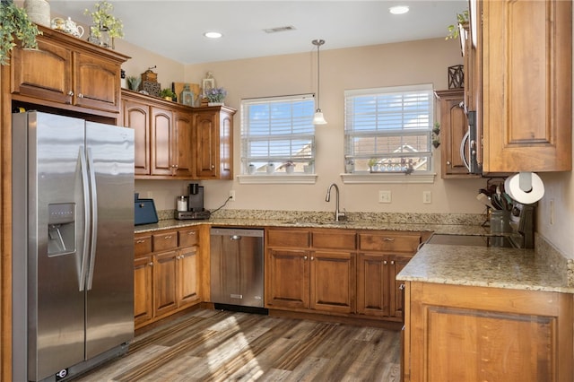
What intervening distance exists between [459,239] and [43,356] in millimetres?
2745

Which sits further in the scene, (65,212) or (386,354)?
(386,354)

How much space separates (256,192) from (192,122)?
1.01 m

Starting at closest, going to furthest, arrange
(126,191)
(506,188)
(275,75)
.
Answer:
(506,188)
(126,191)
(275,75)

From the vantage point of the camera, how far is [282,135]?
16.3 feet

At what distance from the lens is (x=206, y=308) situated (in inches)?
183

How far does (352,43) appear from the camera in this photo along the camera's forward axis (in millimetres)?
4500

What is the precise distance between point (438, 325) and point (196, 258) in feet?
9.89

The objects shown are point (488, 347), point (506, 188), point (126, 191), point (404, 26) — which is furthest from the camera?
point (404, 26)

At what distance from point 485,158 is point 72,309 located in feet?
8.32

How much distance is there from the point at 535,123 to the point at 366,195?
9.11 ft

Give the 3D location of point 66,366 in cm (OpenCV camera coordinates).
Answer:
(-136, 109, 285)

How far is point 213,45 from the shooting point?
4.57m

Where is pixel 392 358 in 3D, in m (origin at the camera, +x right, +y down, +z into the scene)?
(0.76, 1.20, 3.30)

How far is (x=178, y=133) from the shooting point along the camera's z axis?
470 cm

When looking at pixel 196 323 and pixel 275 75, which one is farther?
pixel 275 75

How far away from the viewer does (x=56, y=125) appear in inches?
109

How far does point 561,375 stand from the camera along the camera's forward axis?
1.73 m

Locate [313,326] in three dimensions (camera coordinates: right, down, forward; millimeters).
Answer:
(235, 1207, 4086)

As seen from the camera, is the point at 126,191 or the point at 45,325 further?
the point at 126,191

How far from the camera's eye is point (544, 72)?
1.81 m

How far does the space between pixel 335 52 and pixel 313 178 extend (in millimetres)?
1308

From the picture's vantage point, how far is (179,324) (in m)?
4.14
